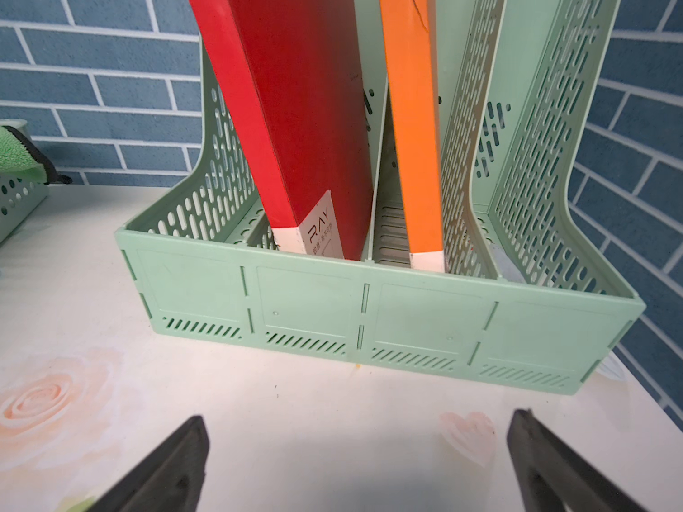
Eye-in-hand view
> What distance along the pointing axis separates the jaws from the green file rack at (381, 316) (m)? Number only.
0.104
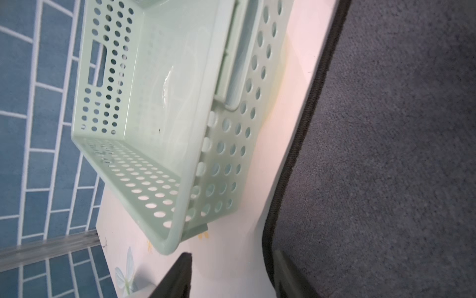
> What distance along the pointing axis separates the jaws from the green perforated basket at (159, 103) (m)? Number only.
0.197
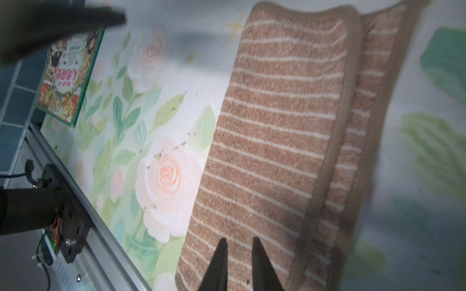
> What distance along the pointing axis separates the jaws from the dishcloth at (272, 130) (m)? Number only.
0.076
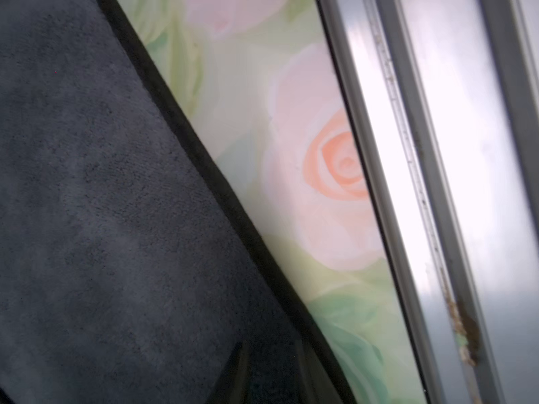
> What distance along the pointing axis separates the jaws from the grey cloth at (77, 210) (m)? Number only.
0.050
